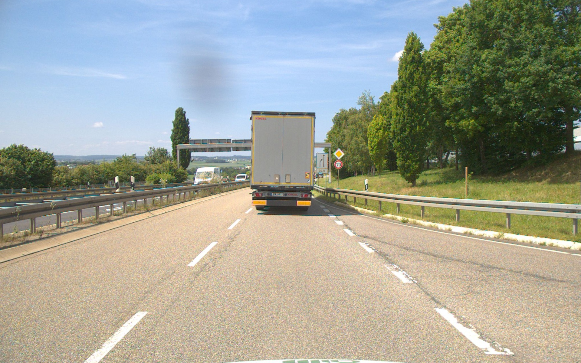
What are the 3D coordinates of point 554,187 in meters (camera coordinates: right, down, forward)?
(11.74, 0.37, 22.12)

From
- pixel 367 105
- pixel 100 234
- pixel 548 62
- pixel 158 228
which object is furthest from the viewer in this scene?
pixel 367 105

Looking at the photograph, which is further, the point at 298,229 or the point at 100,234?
the point at 298,229

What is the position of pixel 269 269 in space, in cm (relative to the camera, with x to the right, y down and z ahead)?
(-44, 146, 821)

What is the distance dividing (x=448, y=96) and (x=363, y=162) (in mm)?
33691

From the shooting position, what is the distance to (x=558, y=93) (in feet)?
83.4

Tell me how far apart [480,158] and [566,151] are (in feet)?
21.9

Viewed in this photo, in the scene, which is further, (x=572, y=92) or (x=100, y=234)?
(x=572, y=92)

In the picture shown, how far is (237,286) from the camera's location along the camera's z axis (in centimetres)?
691

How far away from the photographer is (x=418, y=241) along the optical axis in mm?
12037

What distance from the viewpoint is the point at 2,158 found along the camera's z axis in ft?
178

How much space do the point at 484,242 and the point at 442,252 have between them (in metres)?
1.91

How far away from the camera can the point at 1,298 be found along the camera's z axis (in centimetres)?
613

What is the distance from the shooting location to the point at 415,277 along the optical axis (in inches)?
307

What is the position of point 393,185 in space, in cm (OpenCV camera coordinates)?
(724, 50, 3606)

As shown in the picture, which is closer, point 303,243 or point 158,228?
point 303,243

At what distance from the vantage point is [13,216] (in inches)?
398

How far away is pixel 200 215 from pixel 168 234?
6366mm

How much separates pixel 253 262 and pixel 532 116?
20.8 metres

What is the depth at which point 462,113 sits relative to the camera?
30840mm

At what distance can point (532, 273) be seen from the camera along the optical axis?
318 inches

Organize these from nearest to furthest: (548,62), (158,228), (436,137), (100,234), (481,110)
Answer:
(100,234), (158,228), (548,62), (481,110), (436,137)

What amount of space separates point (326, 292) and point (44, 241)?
6833mm
